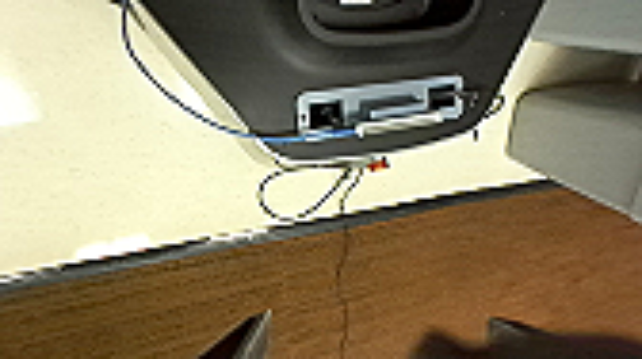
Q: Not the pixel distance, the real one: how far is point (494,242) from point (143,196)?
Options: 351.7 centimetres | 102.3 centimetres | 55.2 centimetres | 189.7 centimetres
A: 102.3 centimetres
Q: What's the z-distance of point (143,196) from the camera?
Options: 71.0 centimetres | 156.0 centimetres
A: 71.0 centimetres
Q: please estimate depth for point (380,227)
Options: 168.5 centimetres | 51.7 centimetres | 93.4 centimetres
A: 93.4 centimetres
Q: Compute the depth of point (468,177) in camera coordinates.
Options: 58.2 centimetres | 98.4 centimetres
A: 98.4 centimetres
